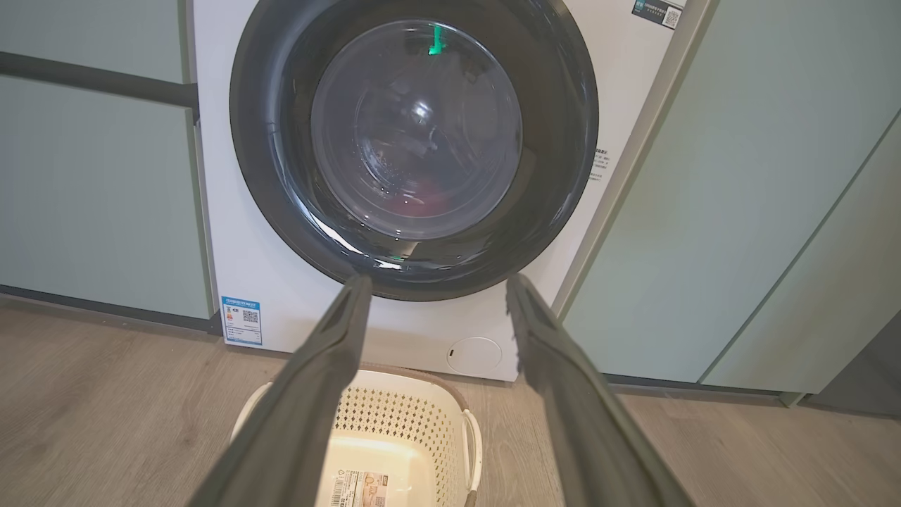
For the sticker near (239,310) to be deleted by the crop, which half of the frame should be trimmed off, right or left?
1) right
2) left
2
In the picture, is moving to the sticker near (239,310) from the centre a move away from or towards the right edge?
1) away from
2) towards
1
